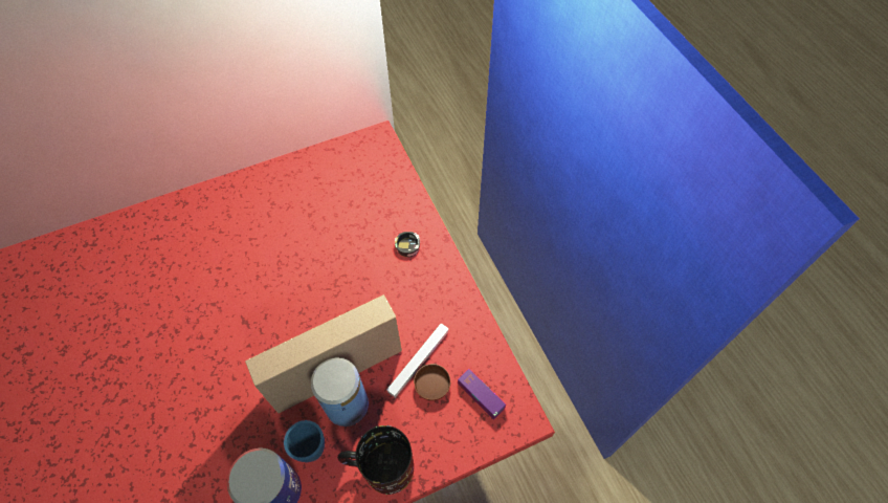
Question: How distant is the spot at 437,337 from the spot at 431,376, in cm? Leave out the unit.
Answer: 6

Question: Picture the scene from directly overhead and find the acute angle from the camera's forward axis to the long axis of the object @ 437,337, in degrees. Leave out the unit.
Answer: 38

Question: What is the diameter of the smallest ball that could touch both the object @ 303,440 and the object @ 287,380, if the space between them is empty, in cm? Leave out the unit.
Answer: 5

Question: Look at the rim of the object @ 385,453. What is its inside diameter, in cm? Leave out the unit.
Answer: 7

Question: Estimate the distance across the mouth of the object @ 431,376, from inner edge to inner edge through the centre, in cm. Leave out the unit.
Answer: 5

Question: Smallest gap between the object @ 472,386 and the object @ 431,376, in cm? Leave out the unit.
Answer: 1

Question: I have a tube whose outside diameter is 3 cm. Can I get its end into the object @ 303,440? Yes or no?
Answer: yes

